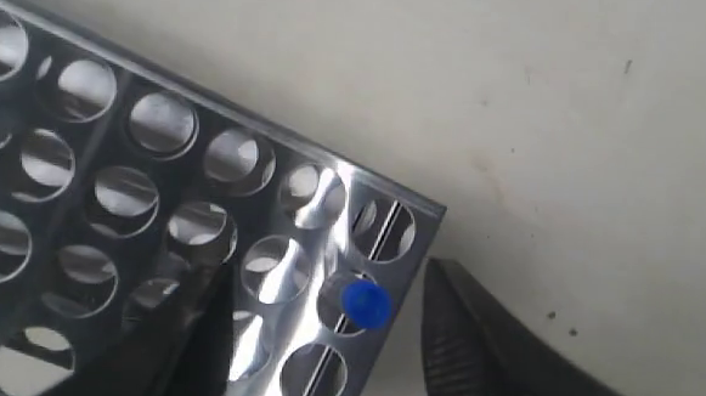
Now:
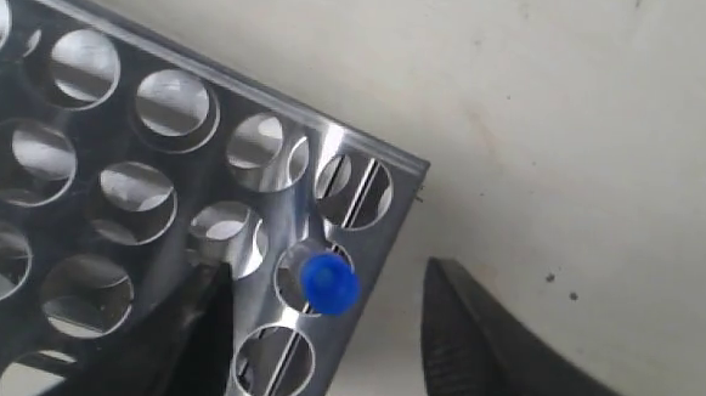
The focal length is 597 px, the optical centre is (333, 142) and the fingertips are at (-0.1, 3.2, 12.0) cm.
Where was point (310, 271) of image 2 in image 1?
[350, 294]
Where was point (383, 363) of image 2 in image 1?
[399, 392]
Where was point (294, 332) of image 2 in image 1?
[327, 348]
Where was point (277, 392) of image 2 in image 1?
out of view
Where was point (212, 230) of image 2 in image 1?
[251, 264]
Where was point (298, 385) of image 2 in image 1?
out of view
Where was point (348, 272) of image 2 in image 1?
[381, 294]
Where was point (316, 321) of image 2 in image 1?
[348, 340]
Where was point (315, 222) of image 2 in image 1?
[346, 256]
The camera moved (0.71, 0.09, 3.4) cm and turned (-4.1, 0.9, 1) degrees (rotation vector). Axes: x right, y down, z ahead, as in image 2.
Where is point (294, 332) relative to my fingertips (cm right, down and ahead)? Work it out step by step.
Same point in image 1: (327, 348)
Lens distortion: small
Without the rotation = (327, 348) rotated by (4.1, -0.9, -1) degrees = (321, 301)
Disparity in y = 301 − 332 = -31 px
Pixels from centre = 301 − 142 = 159 px
Depth = (focal length × move down − pixels from centre × move ahead) / disparity = (597 × 0.09 − 159 × 3.4) / (-31) = (53.73 − 540.6) / (-31) = -486.87 / (-31) = 15.7 cm
Right of the camera = (x − centre x) × depth / focal length = (294 − 333) × 15.7 / 597 = -1.0 cm
Down from the camera = (y − centre y) × depth / focal length = (332 − 142) × 15.7 / 597 = 5.0 cm
From the fingertips = (right, down, depth) − fingertips = (-1.0, 5.0, 15.7) − (-0.1, 3.2, 12.0) = (-0.9, 1.8, 3.7) cm
Is that point where the fingertips would close? no
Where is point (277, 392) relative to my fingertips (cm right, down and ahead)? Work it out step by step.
Same point in image 1: out of view, so can't triangulate
Estimated depth ≈ 16.6 cm
Right of the camera = (x − centre x) × depth / focal length = (277 − 333) × 16.6 / 597 = -1.6 cm
Down from the camera = (y − centre y) × depth / focal length = (392 − 142) × 16.6 / 597 = 7.0 cm
From the fingertips = (right, down, depth) − fingertips = (-1.6, 7.0, 16.6) − (-0.1, 3.2, 12.0) = (-1.5, 3.8, 4.6) cm
Is that point where the fingertips would close? no
